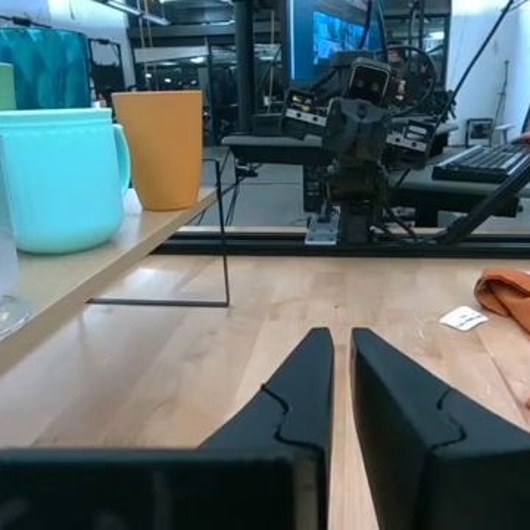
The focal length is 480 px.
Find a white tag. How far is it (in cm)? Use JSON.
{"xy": [463, 318], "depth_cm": 53.9}
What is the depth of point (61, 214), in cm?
29.5
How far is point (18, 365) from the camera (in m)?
0.46
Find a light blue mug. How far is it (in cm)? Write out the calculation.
Position in the image: (66, 156)
Opposite edges: (48, 110), (53, 253)
Size in the image = √((53 - 48)² + (253 - 110)²) = 143 px
Actual size ≈ 8.7 cm
Distance from the camera = focal length · actual size / size in the image = 480 · 8.7 / 143 = 29.2 cm
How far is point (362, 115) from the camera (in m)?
0.55
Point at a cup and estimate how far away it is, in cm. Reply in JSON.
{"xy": [158, 115], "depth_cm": 39.5}
